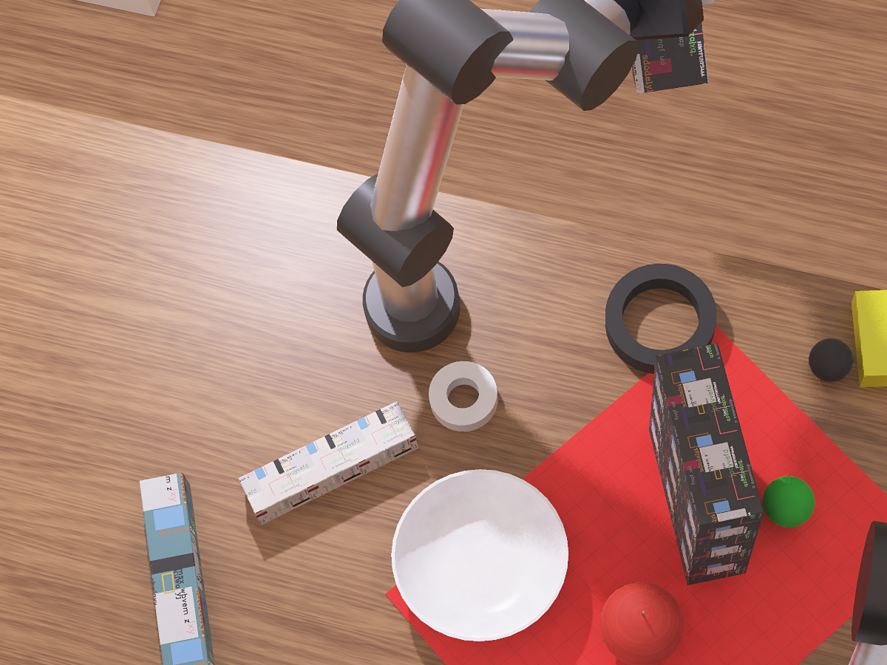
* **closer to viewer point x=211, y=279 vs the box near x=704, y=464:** the box near x=704, y=464
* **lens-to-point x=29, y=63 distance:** 282cm
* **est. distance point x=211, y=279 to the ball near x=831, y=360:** 63cm
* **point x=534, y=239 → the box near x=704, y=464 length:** 40cm
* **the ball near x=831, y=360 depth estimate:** 179cm
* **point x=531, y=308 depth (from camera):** 188cm
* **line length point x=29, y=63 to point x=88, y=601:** 125cm
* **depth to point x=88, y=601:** 180cm
